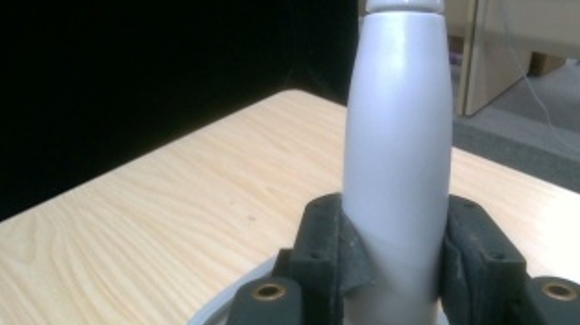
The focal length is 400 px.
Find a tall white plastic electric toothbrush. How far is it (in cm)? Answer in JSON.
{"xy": [398, 144], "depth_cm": 8.4}
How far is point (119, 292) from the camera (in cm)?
30.0
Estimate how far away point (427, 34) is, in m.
0.08
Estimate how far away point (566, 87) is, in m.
1.96
